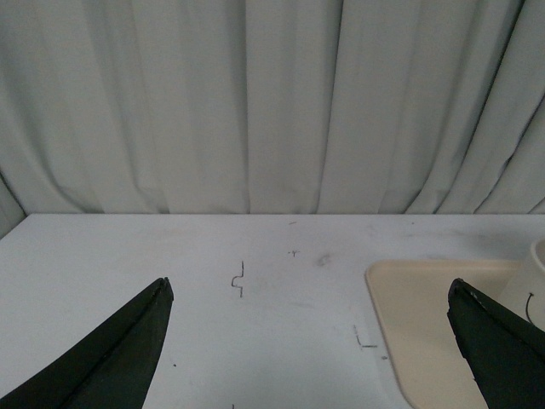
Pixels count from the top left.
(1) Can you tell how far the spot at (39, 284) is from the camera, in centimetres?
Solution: 46.5 centimetres
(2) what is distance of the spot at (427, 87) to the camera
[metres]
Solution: 0.475 metres
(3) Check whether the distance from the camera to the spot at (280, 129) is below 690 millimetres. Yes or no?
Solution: yes
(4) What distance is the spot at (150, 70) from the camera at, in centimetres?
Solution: 44.9 centimetres
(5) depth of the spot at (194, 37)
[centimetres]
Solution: 43.1 centimetres
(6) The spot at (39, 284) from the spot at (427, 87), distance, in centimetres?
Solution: 60.6 centimetres
